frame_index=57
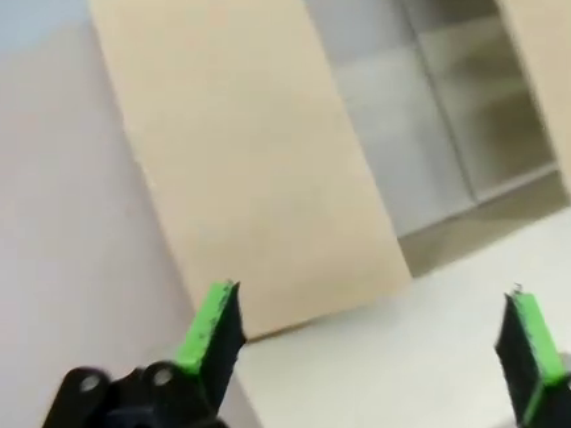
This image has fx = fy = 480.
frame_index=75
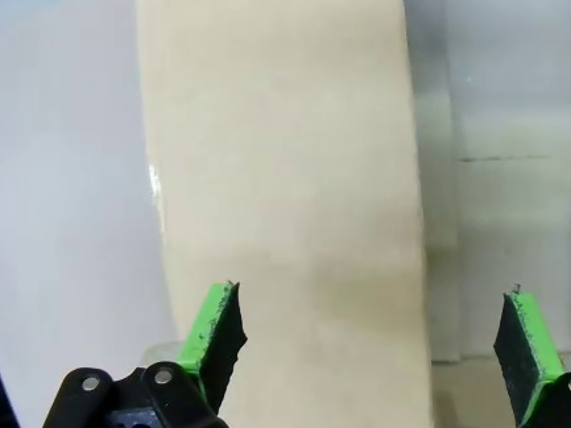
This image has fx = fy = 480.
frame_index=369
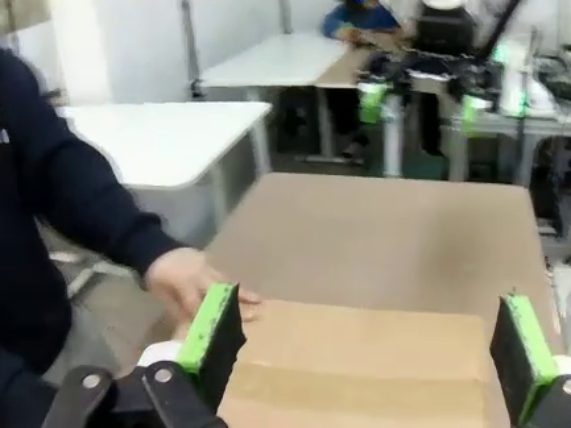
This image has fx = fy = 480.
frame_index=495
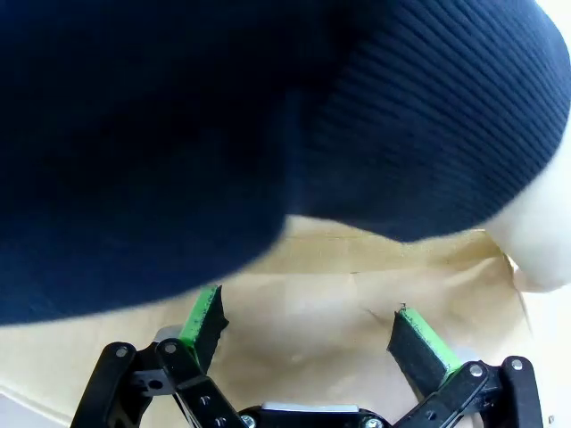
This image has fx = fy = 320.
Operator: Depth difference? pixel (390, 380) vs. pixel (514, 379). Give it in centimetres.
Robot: ~13.6 cm.
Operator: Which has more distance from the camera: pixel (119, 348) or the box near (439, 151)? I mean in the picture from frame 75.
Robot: Pixel (119, 348).
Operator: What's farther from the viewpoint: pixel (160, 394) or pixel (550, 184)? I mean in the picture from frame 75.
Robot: Pixel (550, 184).
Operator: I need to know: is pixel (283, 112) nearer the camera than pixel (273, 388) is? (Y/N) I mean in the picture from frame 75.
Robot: Y.
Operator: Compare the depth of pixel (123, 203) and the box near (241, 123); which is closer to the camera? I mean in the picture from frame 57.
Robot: The box near (241, 123).
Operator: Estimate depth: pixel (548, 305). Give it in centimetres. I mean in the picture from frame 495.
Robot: ~23.4 cm.
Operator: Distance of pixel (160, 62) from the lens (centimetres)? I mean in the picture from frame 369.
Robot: ~214.2 cm.
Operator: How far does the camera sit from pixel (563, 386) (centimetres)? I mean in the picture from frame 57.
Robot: ~9.9 cm.
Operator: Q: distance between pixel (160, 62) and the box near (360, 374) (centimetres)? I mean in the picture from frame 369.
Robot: ~200.7 cm.
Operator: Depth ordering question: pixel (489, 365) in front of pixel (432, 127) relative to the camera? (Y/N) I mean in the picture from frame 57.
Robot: Y.
